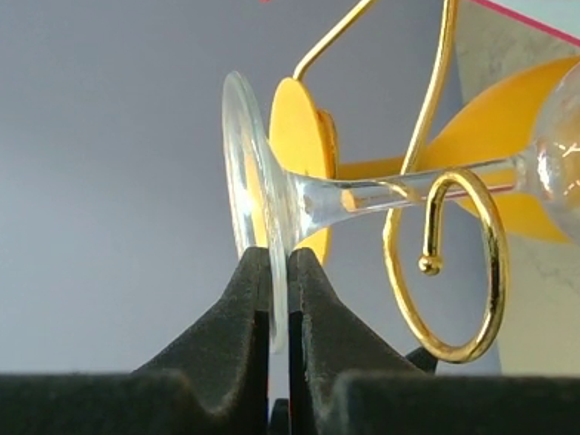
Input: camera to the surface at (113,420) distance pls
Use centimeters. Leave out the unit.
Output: 3.4
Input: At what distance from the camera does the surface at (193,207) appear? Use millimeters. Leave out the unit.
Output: 749
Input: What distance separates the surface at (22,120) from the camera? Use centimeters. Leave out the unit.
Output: 72.1
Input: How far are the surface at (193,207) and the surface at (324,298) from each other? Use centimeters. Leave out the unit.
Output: 65.1
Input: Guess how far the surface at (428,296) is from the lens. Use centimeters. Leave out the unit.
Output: 79.4
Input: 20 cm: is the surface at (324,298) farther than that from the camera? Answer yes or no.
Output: no
